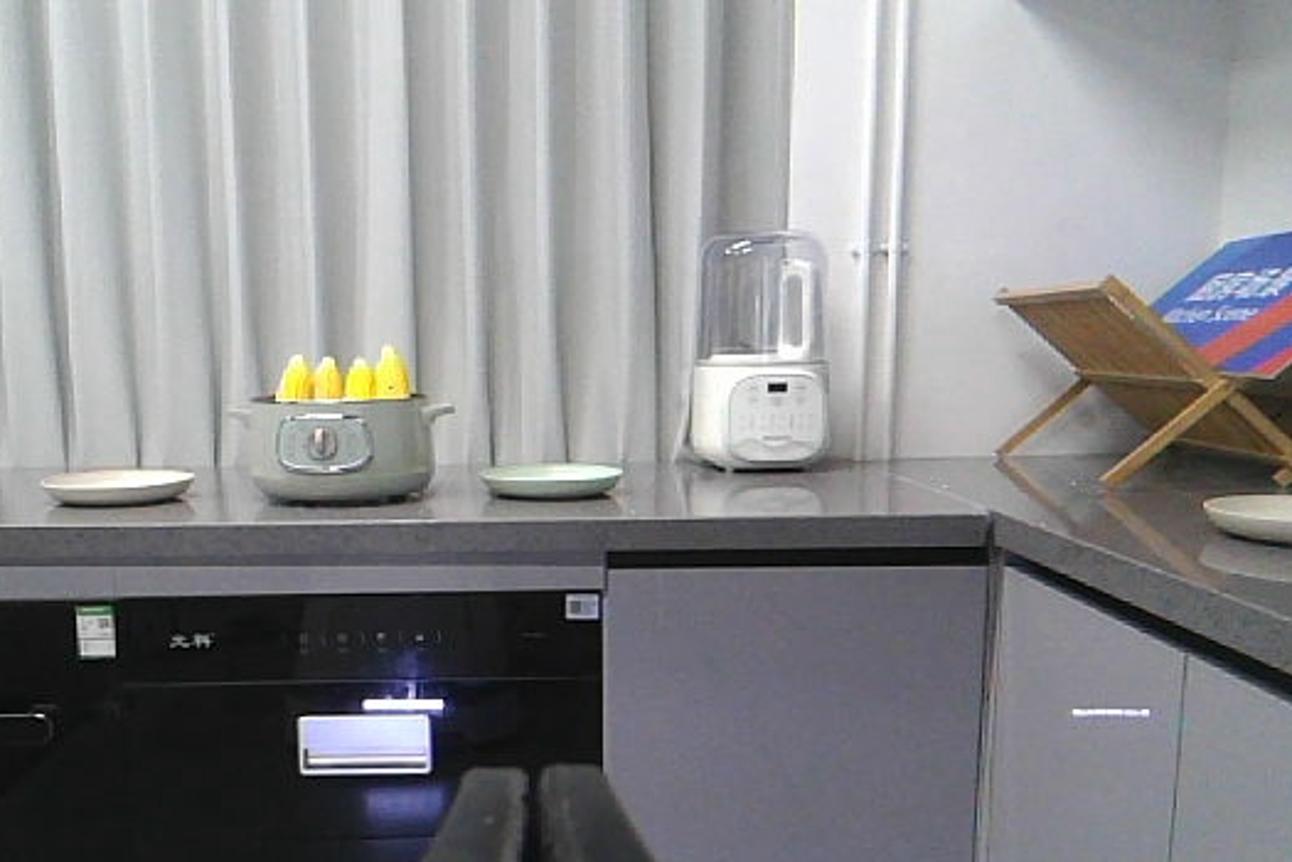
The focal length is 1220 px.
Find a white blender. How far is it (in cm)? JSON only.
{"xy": [759, 392], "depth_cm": 185.3}
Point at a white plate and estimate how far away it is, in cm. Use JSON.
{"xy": [107, 486], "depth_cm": 162.1}
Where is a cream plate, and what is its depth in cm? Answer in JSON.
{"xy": [1266, 515], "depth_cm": 124.7}
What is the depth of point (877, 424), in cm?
206.4
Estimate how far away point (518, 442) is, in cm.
208.9
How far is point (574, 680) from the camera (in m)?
1.507
